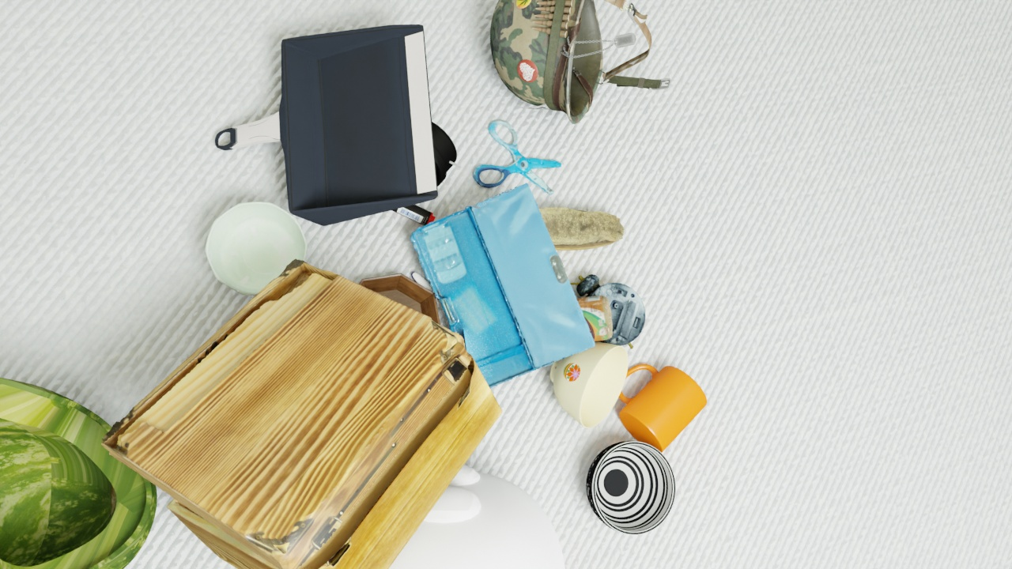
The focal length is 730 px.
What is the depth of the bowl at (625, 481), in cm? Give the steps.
Edge pixels: (631, 440), (631, 534)
True span ~ 12.7 cm
Span in pixels = 534 - 440 = 94 px
Depth = focal length * true span / span in pixels = 730 * 12.7 / 94 = 98.6 cm
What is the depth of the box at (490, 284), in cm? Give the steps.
Edge pixels: (467, 208), (536, 369)
True span ~ 22.7 cm
Span in pixels = sqrt((536 - 467)**2 + (369 - 208)**2) = 175 px
Depth = focal length * true span / span in pixels = 730 * 22.7 / 175 = 94.7 cm
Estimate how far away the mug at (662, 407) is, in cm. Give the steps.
Edge pixels: (685, 372), (629, 433)
True span ~ 11.5 cm
Span in pixels = sqrt((685 - 629)**2 + (433 - 372)**2) = 83 px
Depth = focal length * true span / span in pixels = 730 * 11.5 / 83 = 101.1 cm
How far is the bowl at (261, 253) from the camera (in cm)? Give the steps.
Edge pixels: (214, 276), (294, 217)
True span ~ 12.3 cm
Span in pixels = sqrt((294 - 214)**2 + (276 - 217)**2) = 99 px
Depth = focal length * true span / span in pixels = 730 * 12.3 / 99 = 90.7 cm
